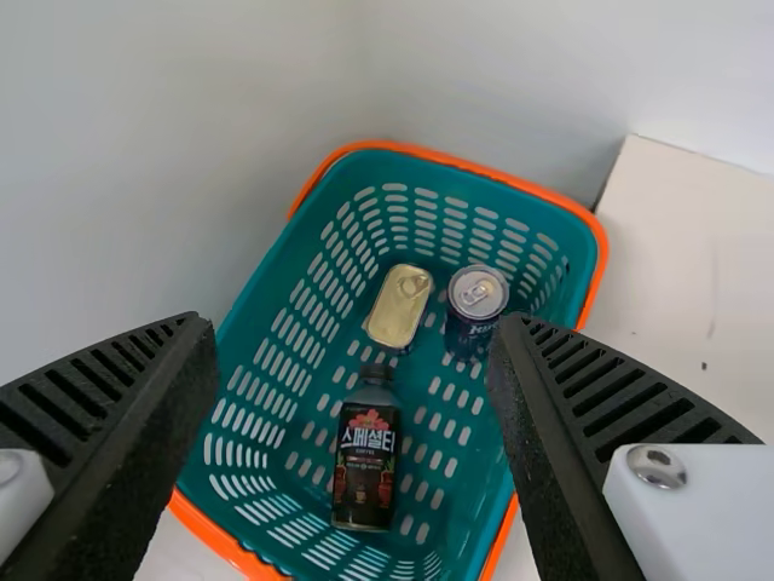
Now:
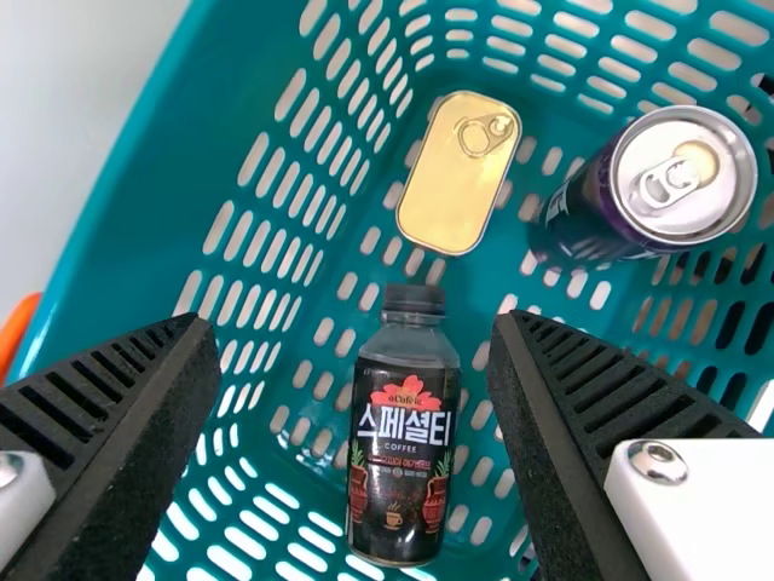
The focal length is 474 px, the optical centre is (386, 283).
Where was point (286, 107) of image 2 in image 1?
[312, 268]
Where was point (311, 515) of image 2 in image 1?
[309, 513]
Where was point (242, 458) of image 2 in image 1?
[268, 476]
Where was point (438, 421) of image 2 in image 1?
[387, 436]
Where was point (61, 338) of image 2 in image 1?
[220, 348]
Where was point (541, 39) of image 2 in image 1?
[439, 239]
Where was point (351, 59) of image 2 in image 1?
[343, 248]
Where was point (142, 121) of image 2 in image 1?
[263, 268]
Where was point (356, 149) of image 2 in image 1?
[345, 293]
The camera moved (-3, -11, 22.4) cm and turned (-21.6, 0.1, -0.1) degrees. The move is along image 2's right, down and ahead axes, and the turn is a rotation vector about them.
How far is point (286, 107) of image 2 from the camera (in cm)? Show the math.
Same point in image 1: (312, 268)
Lens distortion: small
With the camera's turn undone = (312, 268) rotated by (21.6, -0.1, 0.1) degrees = (305, 78)
Shift in y = 78 − 107 = -29 px
Pixels from centre = 78 − 283 = -205 px
Depth = (focal length × move down − pixels from centre × move ahead) / shift = (474 × (-11) − (-205) × 22.4) / (-29) = (-5214 − (-4592)) / (-29) = -622 / (-29) = 21.4 cm
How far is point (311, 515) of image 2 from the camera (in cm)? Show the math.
Same point in image 1: (309, 513)
Lens distortion: small
With the camera's turn undone = (309, 513) rotated by (21.6, -0.1, 0.1) degrees = (315, 318)
Shift in y = 318 − 515 = -197 px
Pixels from centre = 318 − 283 = 35 px
Depth = (focal length × move down − pixels from centre × move ahead) / shift = (474 × (-11) − 35 × 22.4) / (-197) = (-5214 − 784) / (-197) = -5998 / (-197) = 30.4 cm
